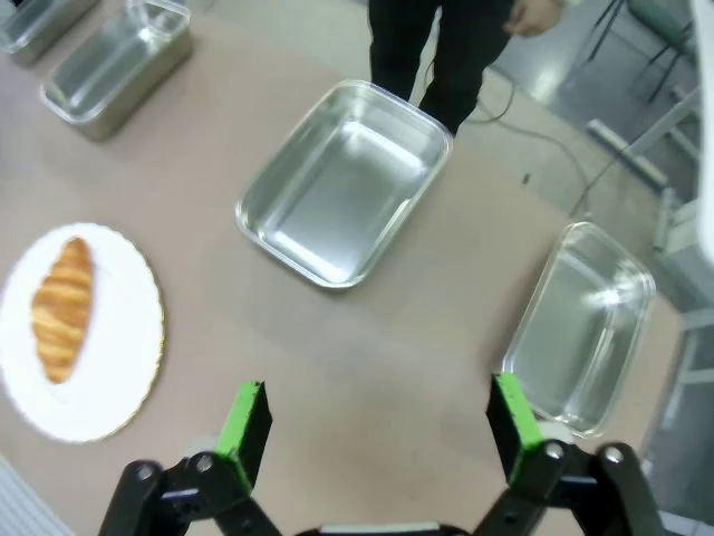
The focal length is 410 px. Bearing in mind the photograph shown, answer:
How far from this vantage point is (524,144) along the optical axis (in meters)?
1.34

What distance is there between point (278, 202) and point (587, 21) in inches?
83.42

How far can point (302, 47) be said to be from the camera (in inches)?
54.59

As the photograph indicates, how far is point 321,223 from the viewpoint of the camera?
0.37 m

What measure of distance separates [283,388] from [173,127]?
282 millimetres

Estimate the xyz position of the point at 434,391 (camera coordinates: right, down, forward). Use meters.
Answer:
(0.073, 0.097, 0.342)

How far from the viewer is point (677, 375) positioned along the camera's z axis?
1.14 metres

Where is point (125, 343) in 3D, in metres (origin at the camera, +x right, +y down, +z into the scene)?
(-0.200, 0.056, 0.322)

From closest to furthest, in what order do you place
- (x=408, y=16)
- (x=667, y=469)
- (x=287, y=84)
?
1. (x=287, y=84)
2. (x=408, y=16)
3. (x=667, y=469)

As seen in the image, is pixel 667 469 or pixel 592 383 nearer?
pixel 592 383

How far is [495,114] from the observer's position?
1376mm

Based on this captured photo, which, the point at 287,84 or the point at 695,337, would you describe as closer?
the point at 287,84

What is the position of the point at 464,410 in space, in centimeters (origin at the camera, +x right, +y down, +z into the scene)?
(10.0, 11.4, 33.7)

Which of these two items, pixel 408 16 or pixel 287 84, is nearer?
pixel 287 84

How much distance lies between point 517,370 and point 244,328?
0.833 ft

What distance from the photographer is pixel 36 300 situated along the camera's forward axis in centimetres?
30.1

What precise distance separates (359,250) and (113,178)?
10.39 inches

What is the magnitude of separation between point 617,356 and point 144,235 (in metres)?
0.47

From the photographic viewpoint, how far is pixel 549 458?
89mm

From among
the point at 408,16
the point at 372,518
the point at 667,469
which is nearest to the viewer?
the point at 372,518

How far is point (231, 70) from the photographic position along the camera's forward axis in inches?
15.19

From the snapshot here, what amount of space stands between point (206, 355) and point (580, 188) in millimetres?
1404

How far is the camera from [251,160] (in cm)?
36.9
